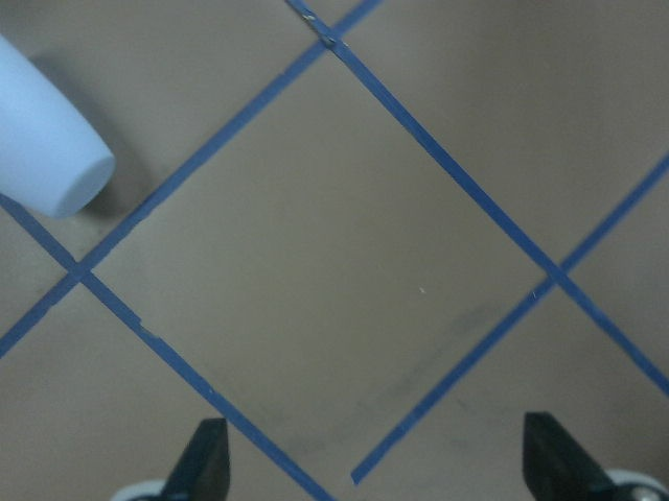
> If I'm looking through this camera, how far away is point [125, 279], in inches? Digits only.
13.2
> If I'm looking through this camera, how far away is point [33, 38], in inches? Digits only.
13.0
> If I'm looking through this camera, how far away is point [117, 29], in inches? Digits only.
13.1
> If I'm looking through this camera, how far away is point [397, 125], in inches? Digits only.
13.8
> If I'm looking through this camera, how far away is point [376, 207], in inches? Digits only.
13.8
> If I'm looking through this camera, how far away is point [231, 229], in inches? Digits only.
13.4
